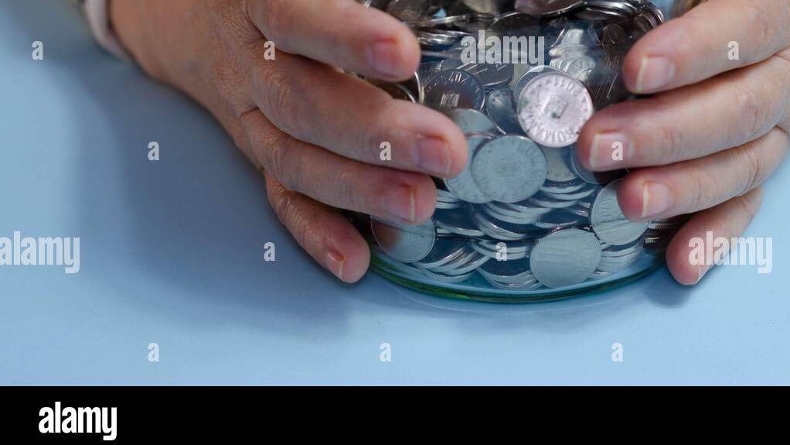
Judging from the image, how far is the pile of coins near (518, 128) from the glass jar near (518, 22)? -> Between the pile of coins near (518, 128) and the glass jar near (518, 22), the distance is 1.2 inches.
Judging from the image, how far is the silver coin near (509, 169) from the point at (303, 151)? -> Between the silver coin near (509, 169) and the point at (303, 151), the distance is 2.7 inches.
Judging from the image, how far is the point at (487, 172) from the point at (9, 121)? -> Between the point at (487, 172) and the point at (9, 121), the distance is 8.6 inches.
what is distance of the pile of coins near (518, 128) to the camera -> The distance between the lens and the pile of coins near (518, 128) is 16.4 inches.
